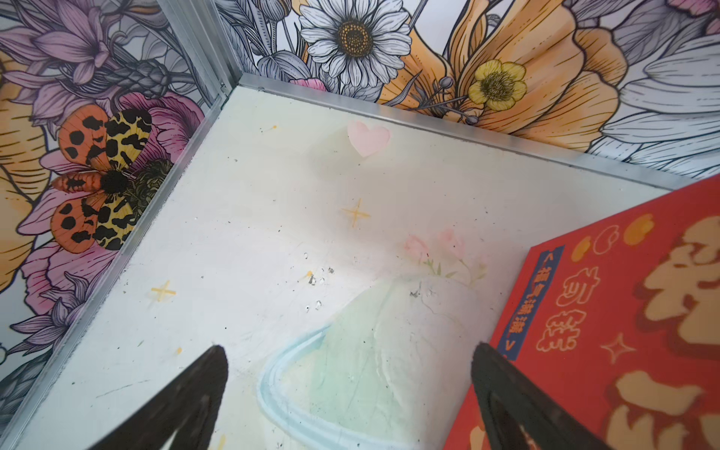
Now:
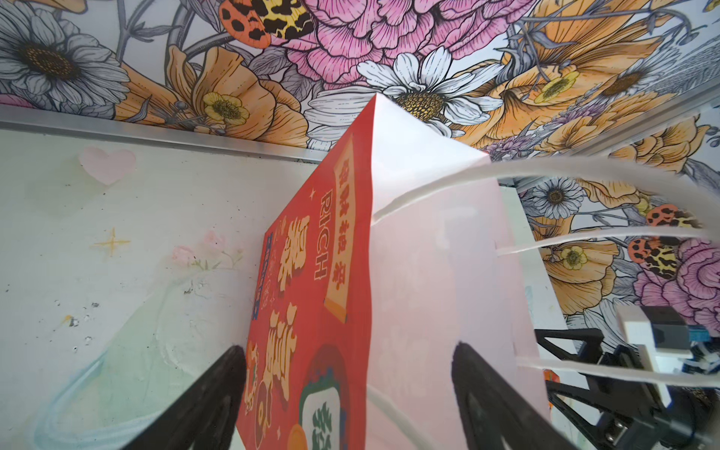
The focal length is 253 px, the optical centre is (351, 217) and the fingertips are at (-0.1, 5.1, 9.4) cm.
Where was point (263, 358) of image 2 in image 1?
out of view
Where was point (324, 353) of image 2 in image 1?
out of view
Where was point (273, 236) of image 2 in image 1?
[567, 252]
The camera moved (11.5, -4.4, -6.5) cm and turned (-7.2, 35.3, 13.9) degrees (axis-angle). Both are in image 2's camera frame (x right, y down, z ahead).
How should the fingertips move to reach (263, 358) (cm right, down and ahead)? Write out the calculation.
Same point in image 1: out of view, so can't triangulate
Depth: about 22.3 cm
Right of the camera: about -7.7 cm
Down from the camera: about 11.6 cm
From the fingertips = (right, down, depth) - fingertips = (-7.7, 11.6, 22.3) - (-0.1, 5.1, 9.4) = (-7.6, 6.5, 12.9) cm
Between the fingers? no
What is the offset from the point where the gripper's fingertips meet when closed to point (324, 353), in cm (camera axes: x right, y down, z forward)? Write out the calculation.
Same point in image 1: out of view, so can't triangulate
Depth: about 13.2 cm
Right of the camera: about -1.4 cm
Down from the camera: about 6.6 cm
From the fingertips = (right, down, depth) - fingertips = (-1.4, 6.6, 13.2) - (-0.1, 5.1, 9.4) = (-1.3, 1.5, 3.8) cm
Between the fingers? no
